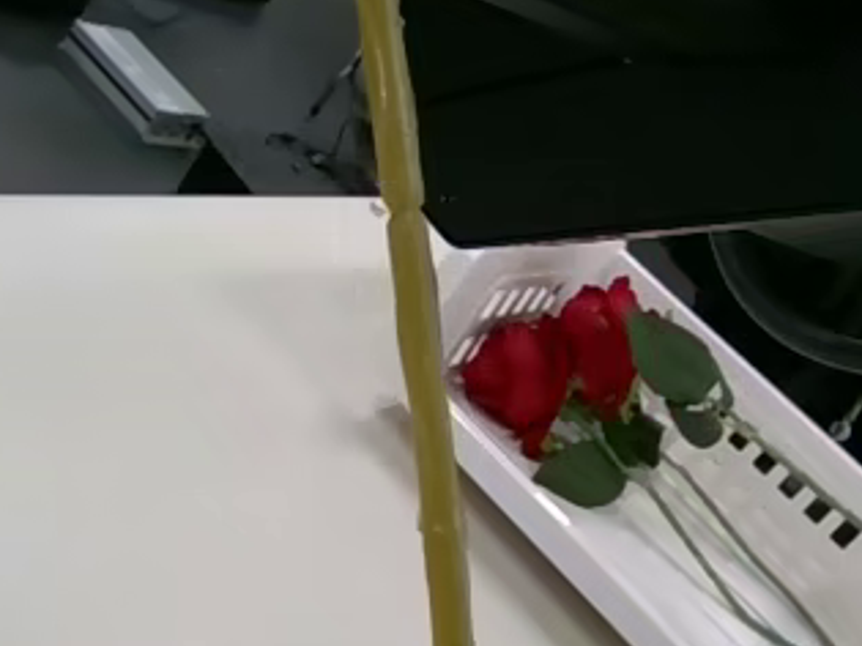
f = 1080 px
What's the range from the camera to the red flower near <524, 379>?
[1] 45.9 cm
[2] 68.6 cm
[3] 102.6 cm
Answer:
2
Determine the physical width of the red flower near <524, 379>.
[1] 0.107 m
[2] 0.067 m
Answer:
2
